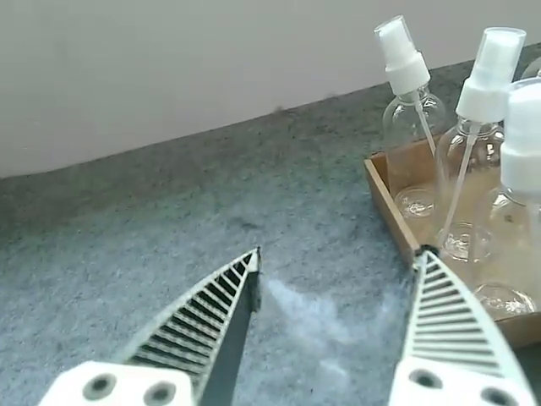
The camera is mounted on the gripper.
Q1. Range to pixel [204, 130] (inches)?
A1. 19.5in

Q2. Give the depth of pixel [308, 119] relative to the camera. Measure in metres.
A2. 0.444m

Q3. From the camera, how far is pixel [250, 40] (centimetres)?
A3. 42.3cm

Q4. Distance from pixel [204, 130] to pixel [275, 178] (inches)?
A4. 6.2in

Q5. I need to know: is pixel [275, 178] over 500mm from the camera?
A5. no

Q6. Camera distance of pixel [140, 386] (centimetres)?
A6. 7.4cm

